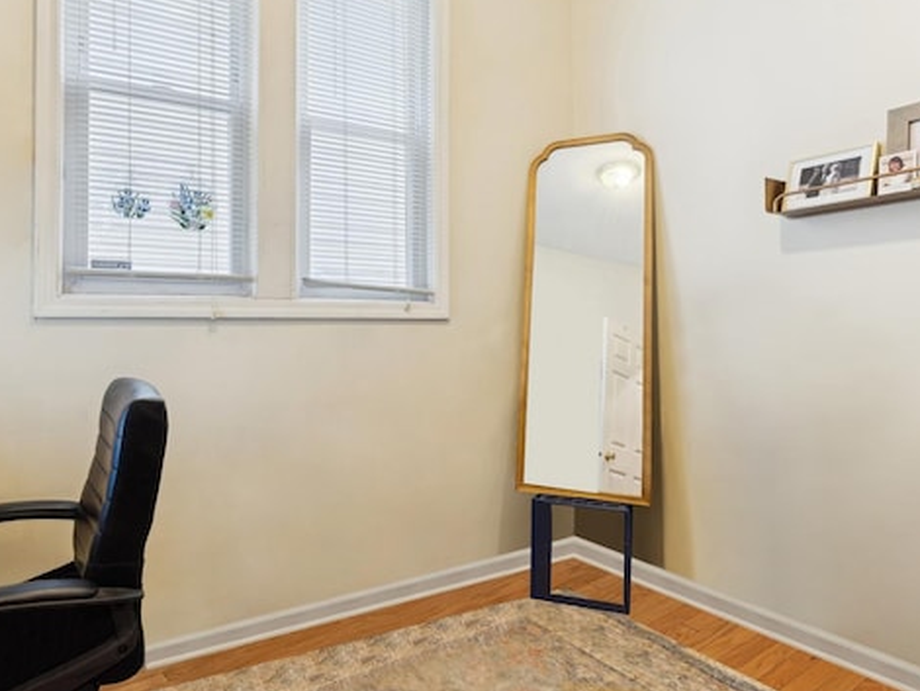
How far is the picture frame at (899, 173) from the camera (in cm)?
182.4
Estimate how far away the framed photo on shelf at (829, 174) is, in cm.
197.8
